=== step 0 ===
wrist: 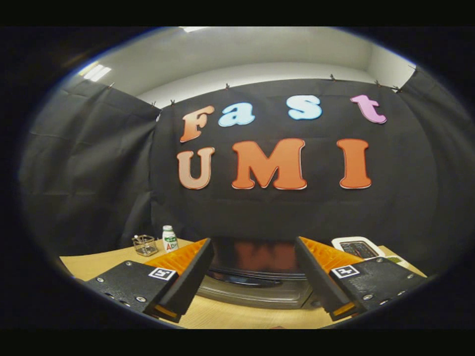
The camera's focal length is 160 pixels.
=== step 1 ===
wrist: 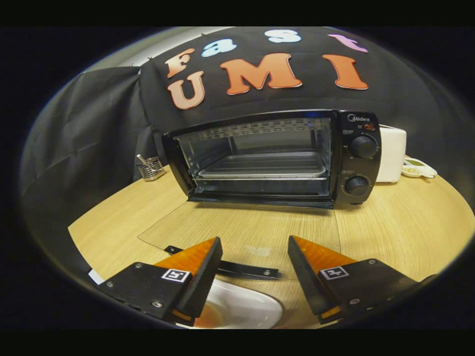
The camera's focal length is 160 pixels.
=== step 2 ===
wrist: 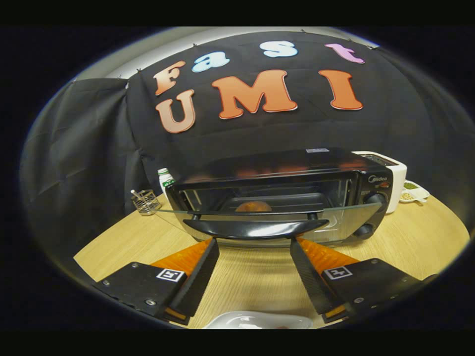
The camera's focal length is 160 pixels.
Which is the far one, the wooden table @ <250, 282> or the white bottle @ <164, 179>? white bottle
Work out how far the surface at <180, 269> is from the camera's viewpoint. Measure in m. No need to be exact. 0.09
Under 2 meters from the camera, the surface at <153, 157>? Yep
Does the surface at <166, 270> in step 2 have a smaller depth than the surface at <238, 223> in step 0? Yep
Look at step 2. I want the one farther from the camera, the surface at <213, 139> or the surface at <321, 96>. surface at <213, 139>
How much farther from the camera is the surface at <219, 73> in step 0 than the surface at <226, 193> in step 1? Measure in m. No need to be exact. 1.19
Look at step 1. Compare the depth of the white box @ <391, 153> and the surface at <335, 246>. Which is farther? white box @ <391, 153>
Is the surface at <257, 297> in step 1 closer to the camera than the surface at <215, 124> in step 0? Yep
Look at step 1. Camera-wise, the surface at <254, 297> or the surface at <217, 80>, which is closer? surface at <254, 297>
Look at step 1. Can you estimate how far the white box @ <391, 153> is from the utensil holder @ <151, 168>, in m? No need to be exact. 0.88
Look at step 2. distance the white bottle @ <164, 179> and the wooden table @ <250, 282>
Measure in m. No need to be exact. 0.60
